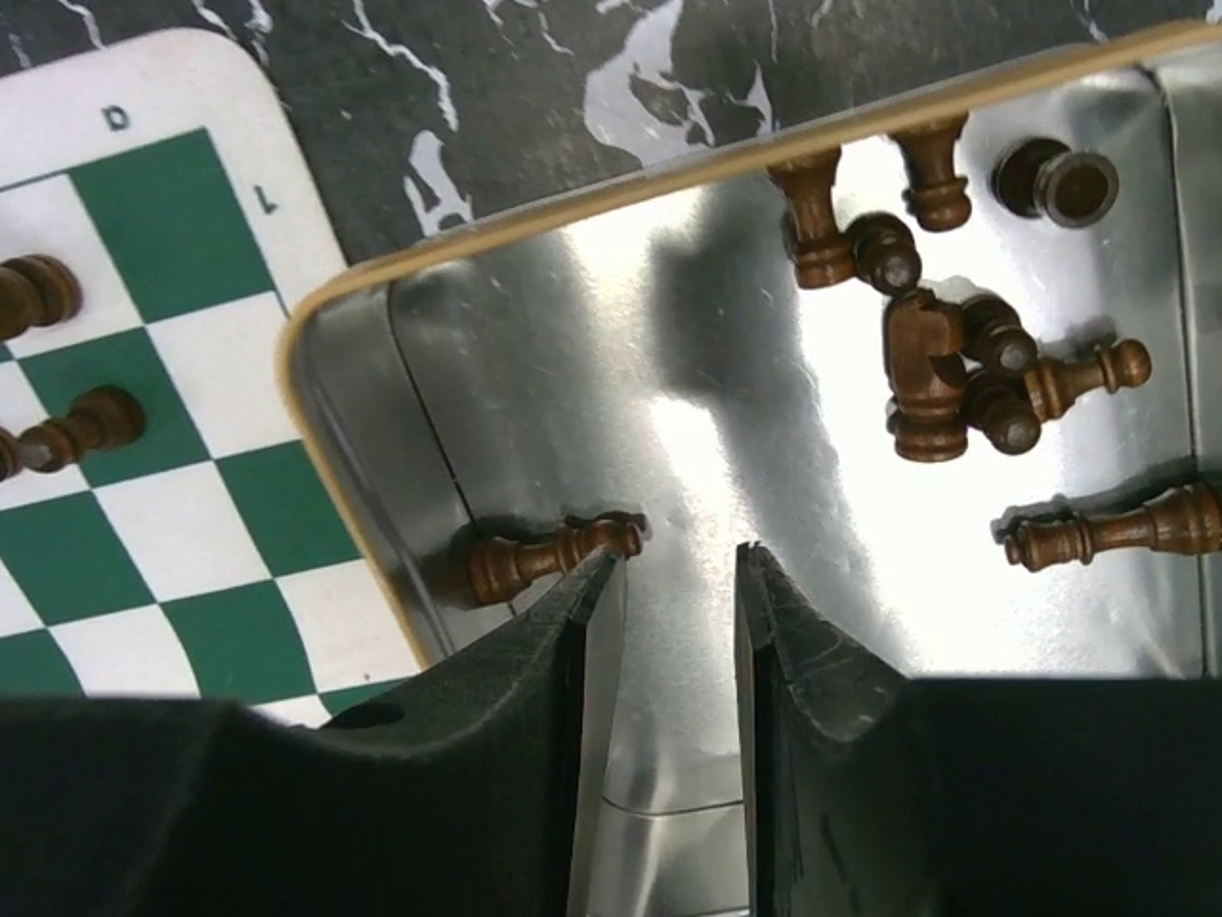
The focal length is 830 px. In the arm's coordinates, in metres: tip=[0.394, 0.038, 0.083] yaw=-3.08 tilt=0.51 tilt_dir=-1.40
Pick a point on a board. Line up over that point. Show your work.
Board: pixel (151, 574)
Where the gripper would land: (697, 445)
Offset right in the image ≈ -0.155 m
Offset up in the image ≈ -0.041 m
Image right, in the arm's axes = (cos(yaw), sin(yaw)) = (cos(-3.08), sin(-3.08)) = (-0.998, -0.062)
Image up, in the arm's axes = (-sin(yaw), cos(yaw)) = (0.062, -0.998)
Move = offset right × image right + offset up × image up = -0.155 × (-0.998, -0.062) + (-0.041) × (0.062, -0.998) = (0.152, 0.051) m
Goal = tip + move = (0.394, 0.038) + (0.152, 0.051) = (0.546, 0.089) m
Length of the move = √(0.152² + 0.051²) = 0.160 m
Lined up to begin with (within 0.02 m)? 0.160 ≥ 0.02, so no
